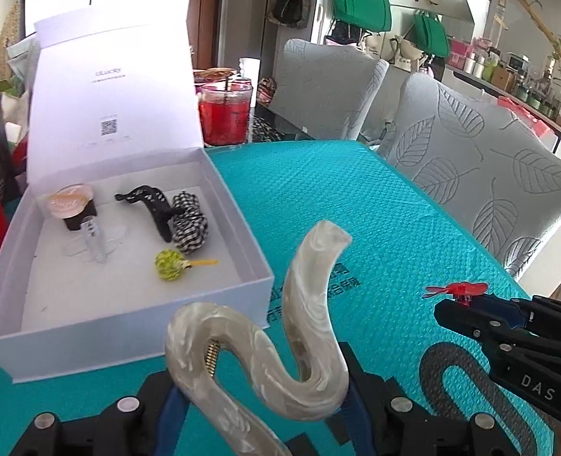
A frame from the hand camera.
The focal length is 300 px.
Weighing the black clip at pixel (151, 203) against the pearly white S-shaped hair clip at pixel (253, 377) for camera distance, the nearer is the pearly white S-shaped hair clip.
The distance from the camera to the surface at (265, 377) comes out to 0.085 metres.
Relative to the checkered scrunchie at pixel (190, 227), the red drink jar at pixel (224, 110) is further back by 0.183 metres.
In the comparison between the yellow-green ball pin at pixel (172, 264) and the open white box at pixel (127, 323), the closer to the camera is the open white box.
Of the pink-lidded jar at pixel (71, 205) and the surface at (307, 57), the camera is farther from the surface at (307, 57).
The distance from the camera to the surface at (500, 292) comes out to 0.294 metres.
